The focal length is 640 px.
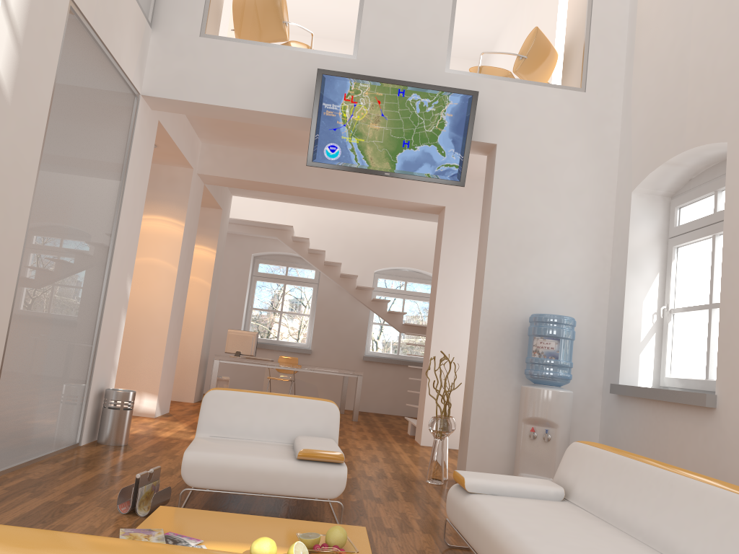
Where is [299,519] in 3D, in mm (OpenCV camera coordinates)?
(-410, 1409, 3725)

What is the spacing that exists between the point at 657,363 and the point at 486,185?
2.14 metres

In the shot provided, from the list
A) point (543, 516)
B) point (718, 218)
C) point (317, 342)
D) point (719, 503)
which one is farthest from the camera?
point (317, 342)

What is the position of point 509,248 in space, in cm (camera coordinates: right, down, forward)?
(122, -25, 561)

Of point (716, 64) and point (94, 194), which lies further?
point (94, 194)

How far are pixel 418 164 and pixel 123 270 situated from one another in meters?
2.76

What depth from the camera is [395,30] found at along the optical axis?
578 cm

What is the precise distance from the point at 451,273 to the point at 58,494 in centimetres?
538

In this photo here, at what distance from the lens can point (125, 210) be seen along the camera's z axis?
18.2 ft

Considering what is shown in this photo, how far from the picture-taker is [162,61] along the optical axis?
5597 millimetres

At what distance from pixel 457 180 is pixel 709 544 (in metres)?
3.82

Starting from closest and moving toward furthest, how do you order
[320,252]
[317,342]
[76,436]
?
1. [76,436]
2. [320,252]
3. [317,342]

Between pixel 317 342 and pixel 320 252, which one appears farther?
pixel 317 342

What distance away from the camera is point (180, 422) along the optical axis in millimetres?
7290

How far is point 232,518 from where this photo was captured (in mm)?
3010

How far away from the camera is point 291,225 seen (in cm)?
1198

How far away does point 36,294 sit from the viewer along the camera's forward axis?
4101 mm

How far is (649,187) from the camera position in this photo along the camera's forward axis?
5351mm

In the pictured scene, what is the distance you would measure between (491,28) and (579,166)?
1.51 metres

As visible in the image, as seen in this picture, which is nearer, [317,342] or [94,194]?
[94,194]

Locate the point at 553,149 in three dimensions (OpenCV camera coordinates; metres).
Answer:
(1.65, -1.14, 5.75)

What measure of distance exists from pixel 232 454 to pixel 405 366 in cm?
840

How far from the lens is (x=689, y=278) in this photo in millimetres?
5377
